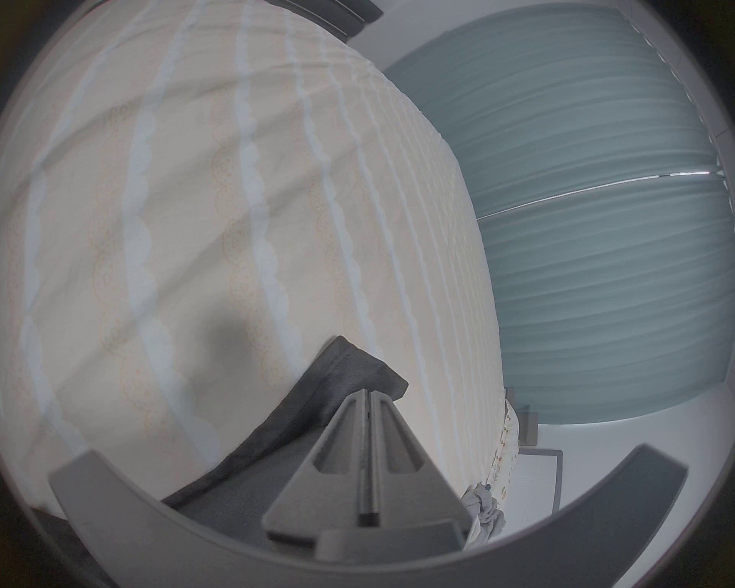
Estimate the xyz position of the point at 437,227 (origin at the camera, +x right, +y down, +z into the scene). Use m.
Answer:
(0.151, -0.145, 0.403)

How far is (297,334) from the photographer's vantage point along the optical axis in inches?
5.40

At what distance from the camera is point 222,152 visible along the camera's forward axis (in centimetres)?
10.2

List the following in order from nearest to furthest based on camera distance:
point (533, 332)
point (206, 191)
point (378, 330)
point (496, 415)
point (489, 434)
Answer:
1. point (206, 191)
2. point (378, 330)
3. point (489, 434)
4. point (496, 415)
5. point (533, 332)

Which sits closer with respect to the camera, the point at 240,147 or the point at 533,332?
the point at 240,147

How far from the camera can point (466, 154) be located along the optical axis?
43.52 inches

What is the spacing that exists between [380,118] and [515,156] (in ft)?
4.06

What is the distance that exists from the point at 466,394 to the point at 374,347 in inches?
14.53

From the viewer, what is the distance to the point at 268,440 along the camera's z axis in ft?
0.34

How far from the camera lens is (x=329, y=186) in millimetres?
180

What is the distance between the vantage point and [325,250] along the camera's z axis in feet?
0.55

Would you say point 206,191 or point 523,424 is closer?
point 206,191

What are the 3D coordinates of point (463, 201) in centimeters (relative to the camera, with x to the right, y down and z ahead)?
(40.3, -38.9, 74.0)

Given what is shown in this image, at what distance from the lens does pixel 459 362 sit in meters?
0.39

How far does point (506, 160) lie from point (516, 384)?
1.64m

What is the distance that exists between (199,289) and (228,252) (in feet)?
0.10

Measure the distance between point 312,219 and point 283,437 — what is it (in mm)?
167

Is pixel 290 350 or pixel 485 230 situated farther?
pixel 485 230

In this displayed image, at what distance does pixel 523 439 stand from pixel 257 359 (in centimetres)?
188.8

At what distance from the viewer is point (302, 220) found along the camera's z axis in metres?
0.15

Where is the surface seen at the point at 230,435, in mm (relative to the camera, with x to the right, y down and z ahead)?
(-81, 84, 89)

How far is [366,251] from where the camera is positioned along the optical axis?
0.681 feet

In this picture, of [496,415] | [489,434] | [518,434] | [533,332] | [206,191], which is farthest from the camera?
[533,332]
